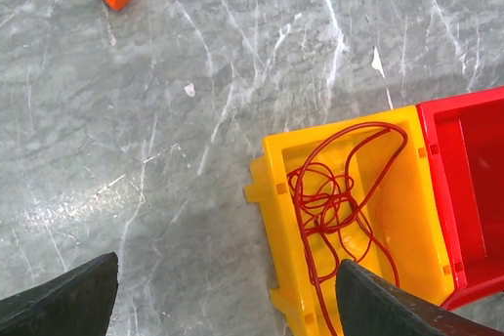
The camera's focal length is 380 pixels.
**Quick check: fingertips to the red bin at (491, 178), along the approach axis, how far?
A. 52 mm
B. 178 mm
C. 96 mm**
B

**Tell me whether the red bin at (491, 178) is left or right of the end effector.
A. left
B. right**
B

